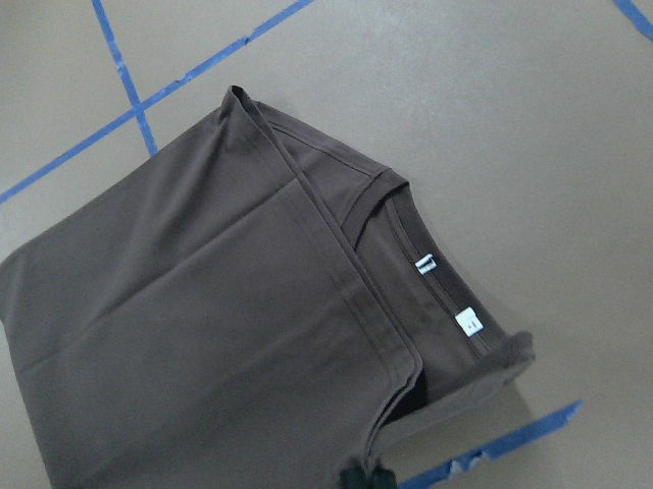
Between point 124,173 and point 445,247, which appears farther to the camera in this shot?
point 124,173

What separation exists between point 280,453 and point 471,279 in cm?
18.9

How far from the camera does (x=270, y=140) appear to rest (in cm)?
41.2

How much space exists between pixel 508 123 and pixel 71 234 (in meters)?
0.401

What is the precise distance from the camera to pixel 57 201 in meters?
0.466

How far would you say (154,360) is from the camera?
39.5 cm

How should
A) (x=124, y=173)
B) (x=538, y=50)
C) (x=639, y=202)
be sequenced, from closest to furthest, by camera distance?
(x=639, y=202), (x=538, y=50), (x=124, y=173)

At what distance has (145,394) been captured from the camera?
15.33 inches

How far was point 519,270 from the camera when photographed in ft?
1.087

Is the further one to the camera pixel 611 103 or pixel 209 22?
pixel 209 22

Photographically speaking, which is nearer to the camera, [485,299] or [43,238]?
[485,299]

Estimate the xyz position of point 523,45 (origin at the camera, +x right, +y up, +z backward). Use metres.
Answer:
(0.153, 0.154, -0.368)

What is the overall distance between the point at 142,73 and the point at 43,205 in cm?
16.4

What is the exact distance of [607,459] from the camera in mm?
291

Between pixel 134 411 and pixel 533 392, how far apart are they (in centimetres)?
30.8

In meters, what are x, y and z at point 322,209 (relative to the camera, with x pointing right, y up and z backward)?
(-0.004, 0.027, -0.384)

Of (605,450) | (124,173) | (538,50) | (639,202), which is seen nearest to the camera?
(605,450)

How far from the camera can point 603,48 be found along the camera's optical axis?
0.350 m

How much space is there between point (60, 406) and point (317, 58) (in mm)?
380

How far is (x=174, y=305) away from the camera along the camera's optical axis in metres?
0.401

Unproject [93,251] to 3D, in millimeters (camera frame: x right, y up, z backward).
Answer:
(-218, -8, -439)

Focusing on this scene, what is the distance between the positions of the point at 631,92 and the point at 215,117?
334 mm

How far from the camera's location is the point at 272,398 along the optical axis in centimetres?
35.9
